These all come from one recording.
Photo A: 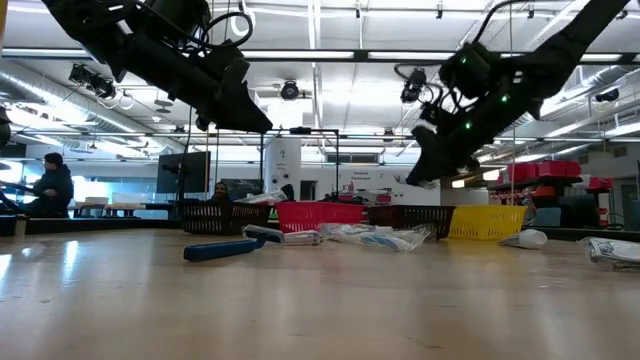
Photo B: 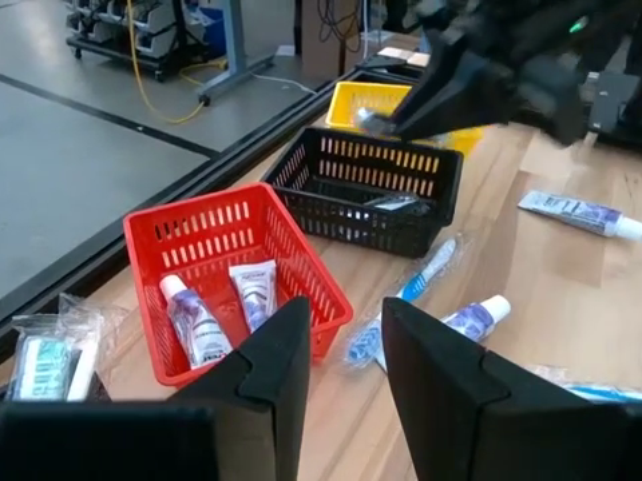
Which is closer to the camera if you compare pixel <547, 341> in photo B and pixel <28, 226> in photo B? pixel <547, 341> in photo B
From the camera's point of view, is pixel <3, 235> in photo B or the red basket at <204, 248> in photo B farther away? pixel <3, 235> in photo B
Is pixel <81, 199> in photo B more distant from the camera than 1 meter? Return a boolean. true
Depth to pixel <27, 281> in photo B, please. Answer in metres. roughly 1.43 meters
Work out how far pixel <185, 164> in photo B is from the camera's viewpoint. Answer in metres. roughly 2.04 meters
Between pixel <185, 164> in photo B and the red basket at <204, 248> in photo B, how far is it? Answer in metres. roughly 1.82 meters
